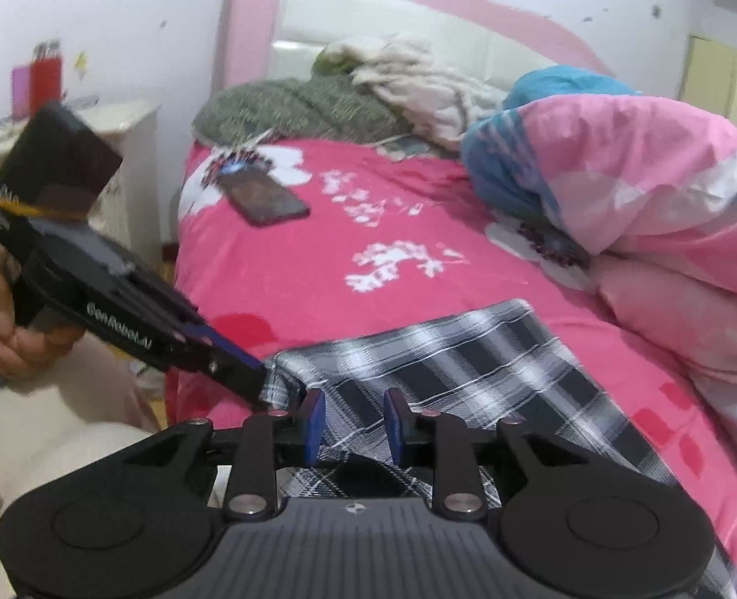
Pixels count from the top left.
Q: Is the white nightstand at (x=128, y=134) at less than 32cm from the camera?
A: no
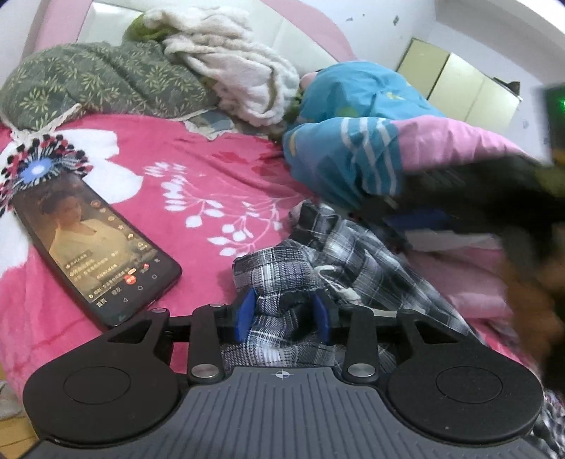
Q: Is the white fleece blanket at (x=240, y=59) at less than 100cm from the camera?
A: yes
